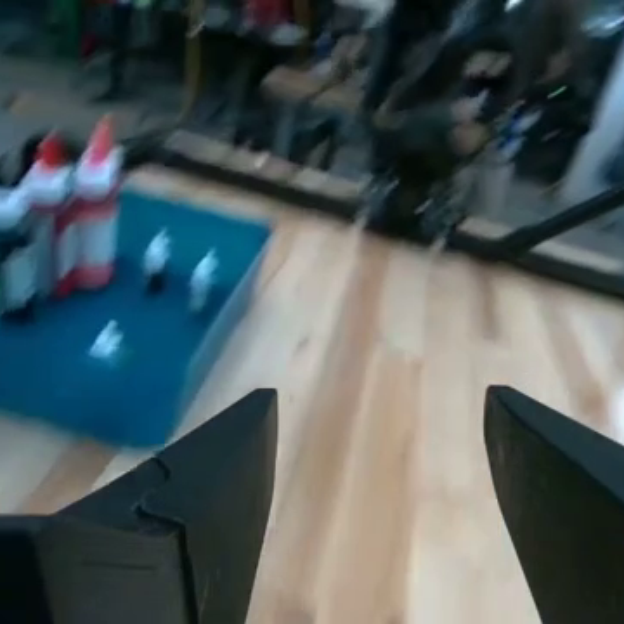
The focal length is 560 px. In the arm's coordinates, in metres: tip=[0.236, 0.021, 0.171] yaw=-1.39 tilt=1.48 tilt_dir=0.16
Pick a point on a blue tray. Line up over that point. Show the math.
Blue tray: pixel (16, 370)
Where the gripper would land: below the picture
Offset right in the picture ≈ -0.155 m
Offset up in the picture ≈ 0.170 m
Picture right, in the arm's axes = (cos(yaw), sin(yaw)) = (cos(-1.39), sin(-1.39)) = (0.180, -0.984)
Picture up, in the arm's axes = (-sin(yaw), cos(yaw)) = (0.984, 0.180)
Move = offset right · picture right + offset up · picture up = -0.155 · (0.180, -0.984) + 0.170 · (0.984, 0.180) = (0.139, 0.183) m
New position = tip + move = (0.236, 0.021) + (0.139, 0.183) = (0.375, 0.204) m
Distance to move = √(0.139² + 0.183²) = 0.230 m
Already lined up (within 0.02 m)? 0.230 ≥ 0.02, so no
